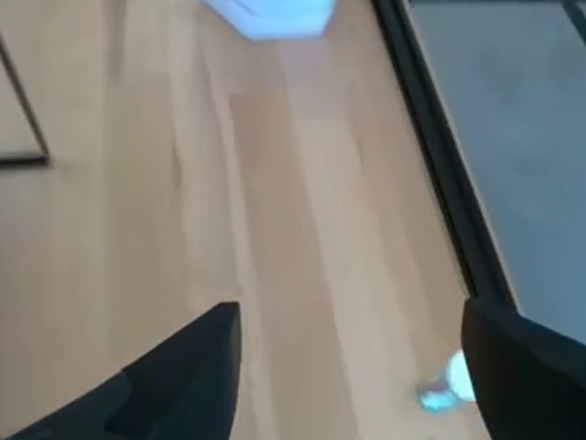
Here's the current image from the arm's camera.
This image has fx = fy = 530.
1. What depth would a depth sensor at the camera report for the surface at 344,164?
~40.6 cm.
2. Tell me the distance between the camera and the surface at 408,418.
~31.9 cm.
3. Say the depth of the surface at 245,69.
~44.0 cm.
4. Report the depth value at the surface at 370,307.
~35.1 cm.
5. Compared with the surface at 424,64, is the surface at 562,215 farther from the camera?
Yes.
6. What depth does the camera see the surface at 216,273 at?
~35.1 cm.
